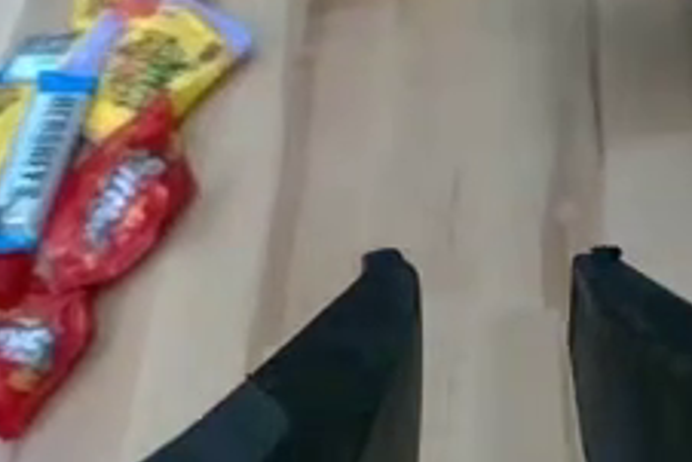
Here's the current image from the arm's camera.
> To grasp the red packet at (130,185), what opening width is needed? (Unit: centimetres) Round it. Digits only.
8
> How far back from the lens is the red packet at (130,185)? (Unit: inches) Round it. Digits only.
16
